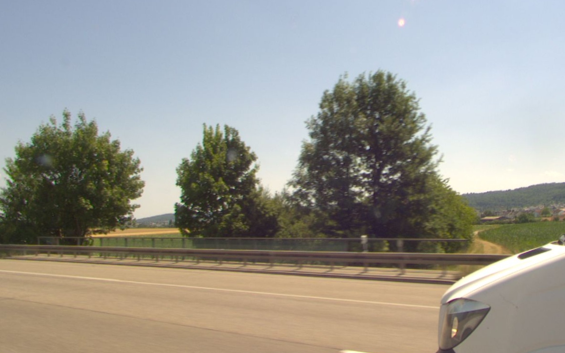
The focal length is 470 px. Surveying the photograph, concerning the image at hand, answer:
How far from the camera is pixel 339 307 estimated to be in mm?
9242

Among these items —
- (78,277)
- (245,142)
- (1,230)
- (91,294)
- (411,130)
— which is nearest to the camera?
(91,294)

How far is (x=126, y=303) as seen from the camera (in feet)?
34.3

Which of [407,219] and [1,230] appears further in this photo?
[1,230]

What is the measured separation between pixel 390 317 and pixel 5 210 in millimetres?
36375

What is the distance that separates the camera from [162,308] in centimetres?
957

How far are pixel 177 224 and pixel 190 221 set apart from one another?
94cm

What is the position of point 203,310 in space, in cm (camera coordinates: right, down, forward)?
(-153, 252, 919)

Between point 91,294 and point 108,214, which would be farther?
point 108,214

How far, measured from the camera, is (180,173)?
3598cm

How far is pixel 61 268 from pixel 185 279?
7899 millimetres

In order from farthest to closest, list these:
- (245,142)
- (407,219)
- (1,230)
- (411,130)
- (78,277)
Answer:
(1,230)
(245,142)
(407,219)
(411,130)
(78,277)

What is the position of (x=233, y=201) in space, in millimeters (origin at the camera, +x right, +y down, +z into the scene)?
(-3513, 1814, 35335)

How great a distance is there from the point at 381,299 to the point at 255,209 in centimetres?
2287

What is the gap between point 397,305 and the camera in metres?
9.37

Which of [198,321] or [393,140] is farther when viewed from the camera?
[393,140]

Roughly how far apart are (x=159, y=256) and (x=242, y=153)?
14.1 metres

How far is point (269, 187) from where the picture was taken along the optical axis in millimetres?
40139

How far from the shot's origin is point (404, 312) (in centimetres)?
857

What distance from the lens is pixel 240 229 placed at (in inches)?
1247

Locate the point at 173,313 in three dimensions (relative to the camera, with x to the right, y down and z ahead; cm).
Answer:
(-204, 249, 893)

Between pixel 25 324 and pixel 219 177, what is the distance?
25.3 m

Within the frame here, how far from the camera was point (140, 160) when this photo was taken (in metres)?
35.7
